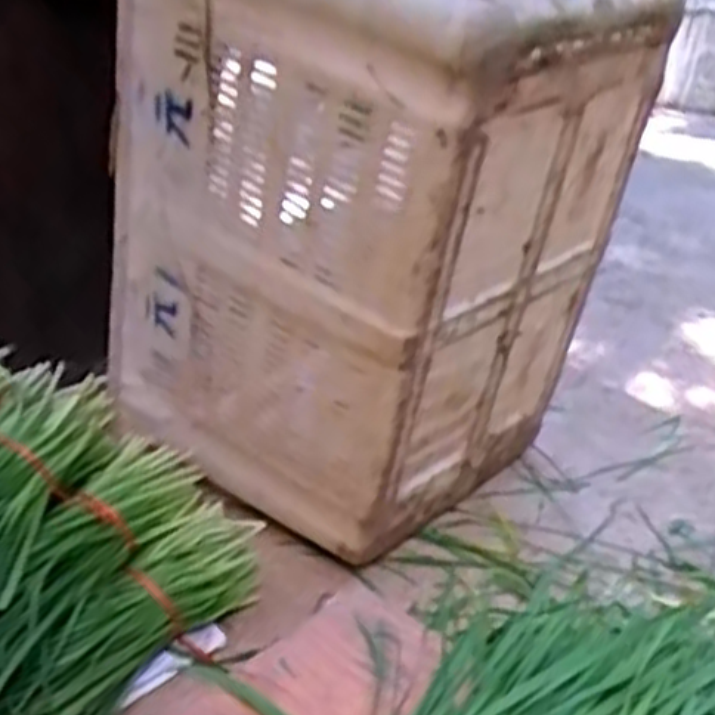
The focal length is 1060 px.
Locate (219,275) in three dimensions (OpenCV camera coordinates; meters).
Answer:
(-0.136, -0.079, 1.080)

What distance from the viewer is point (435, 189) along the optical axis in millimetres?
861

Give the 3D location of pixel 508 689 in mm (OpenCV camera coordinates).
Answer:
(81, 178, 549)

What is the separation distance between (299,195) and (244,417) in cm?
27.6

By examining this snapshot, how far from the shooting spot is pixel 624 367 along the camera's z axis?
4.905 ft

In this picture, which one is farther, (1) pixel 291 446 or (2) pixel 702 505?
(2) pixel 702 505

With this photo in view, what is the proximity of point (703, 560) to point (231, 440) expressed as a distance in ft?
1.760

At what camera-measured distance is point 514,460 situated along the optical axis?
1.262m

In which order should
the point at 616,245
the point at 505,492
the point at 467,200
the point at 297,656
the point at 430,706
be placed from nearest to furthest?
1. the point at 430,706
2. the point at 297,656
3. the point at 467,200
4. the point at 505,492
5. the point at 616,245

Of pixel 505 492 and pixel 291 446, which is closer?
pixel 291 446

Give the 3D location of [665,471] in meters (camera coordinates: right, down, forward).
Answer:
(0.383, 0.142, 1.288)

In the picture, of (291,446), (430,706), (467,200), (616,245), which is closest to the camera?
(430,706)

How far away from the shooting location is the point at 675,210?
74.87 inches

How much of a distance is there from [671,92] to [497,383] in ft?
5.075

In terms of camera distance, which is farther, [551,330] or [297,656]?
[551,330]

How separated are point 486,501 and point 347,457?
0.778ft

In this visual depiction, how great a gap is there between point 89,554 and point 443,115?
1.609 feet

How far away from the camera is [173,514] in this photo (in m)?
1.021

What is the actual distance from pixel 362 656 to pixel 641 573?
1.954 ft

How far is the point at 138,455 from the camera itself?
1.052m

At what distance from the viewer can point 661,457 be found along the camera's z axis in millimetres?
1312

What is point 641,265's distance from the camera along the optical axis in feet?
5.631

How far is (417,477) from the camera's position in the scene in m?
1.089
